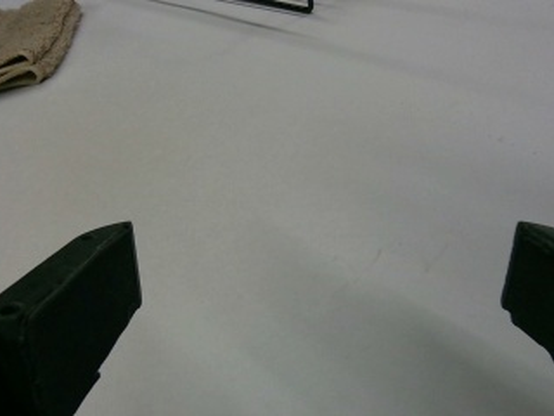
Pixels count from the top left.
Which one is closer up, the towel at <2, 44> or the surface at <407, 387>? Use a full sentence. Looking at the towel at <2, 44> and the surface at <407, 387>, the camera sits closer to the surface at <407, 387>.
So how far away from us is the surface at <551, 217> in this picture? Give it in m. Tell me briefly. The surface at <551, 217> is at a depth of 0.142 m.
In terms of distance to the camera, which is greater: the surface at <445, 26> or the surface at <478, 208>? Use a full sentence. Of the surface at <445, 26> and the surface at <478, 208>, the one with the larger depth is the surface at <445, 26>.
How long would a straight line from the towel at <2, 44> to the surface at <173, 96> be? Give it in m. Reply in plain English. Straight-line distance, the towel at <2, 44> to the surface at <173, 96>: 0.205 m.
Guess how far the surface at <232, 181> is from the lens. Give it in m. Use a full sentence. The photo places the surface at <232, 181> at a depth of 0.189 m.
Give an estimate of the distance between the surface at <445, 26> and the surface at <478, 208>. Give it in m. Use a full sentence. A string stretched from the surface at <445, 26> to the surface at <478, 208> would measure 0.138 m.
